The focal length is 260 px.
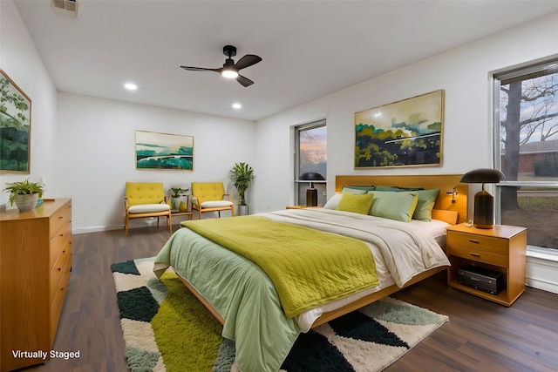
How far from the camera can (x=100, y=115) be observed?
508 cm

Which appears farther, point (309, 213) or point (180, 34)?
point (309, 213)

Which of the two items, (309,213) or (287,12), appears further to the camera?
(309,213)

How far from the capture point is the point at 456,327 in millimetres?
1911

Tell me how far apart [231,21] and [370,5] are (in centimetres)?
129

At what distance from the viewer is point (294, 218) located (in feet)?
10.1

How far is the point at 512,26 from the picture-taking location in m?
2.64

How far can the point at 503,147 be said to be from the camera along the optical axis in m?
2.83

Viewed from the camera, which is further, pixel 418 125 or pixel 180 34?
pixel 418 125

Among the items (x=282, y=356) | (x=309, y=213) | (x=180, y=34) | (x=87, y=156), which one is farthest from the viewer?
(x=87, y=156)

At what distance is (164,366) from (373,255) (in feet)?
5.00

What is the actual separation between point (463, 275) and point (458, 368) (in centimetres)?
128

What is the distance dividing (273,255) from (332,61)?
9.18 feet

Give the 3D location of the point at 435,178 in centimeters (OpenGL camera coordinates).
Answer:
(192, 10, -323)

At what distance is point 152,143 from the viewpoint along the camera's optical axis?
560 cm

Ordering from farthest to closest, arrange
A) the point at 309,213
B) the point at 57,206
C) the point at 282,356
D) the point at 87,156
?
the point at 87,156, the point at 309,213, the point at 57,206, the point at 282,356

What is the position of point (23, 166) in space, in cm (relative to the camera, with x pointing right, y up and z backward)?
(-257, 19, -265)

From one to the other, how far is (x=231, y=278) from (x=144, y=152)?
4.76m

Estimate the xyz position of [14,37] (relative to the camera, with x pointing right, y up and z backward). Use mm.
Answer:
(-2372, 1329, -2357)

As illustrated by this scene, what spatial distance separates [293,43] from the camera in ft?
9.67

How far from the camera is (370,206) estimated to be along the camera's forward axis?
10.6 feet

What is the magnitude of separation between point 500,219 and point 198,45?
386 cm

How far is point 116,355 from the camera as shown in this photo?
1617mm
